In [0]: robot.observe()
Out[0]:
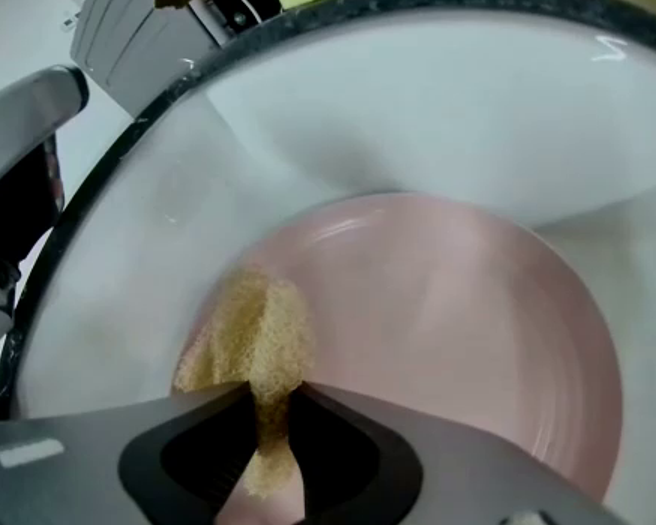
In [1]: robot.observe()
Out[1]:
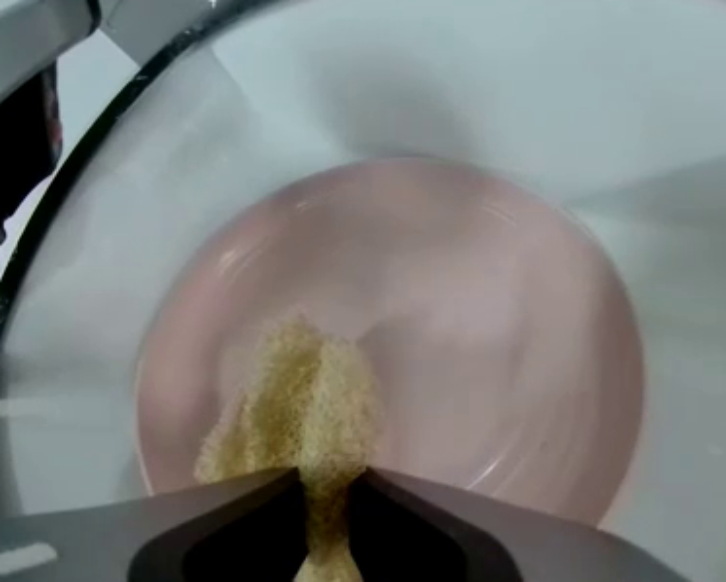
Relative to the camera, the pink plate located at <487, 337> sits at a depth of 15.1 cm.
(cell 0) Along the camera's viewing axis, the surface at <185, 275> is 16.5 cm out.
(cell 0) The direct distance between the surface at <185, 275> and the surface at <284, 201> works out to 11.0 cm.
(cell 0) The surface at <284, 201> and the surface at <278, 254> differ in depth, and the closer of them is the surface at <278, 254>.
